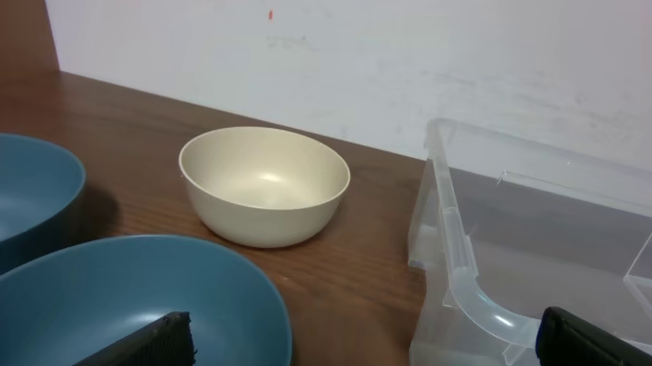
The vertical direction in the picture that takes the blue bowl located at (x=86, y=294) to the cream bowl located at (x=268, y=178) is up.
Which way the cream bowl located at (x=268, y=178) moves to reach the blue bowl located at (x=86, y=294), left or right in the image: left.
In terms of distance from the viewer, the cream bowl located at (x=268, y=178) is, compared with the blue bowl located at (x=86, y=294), farther.
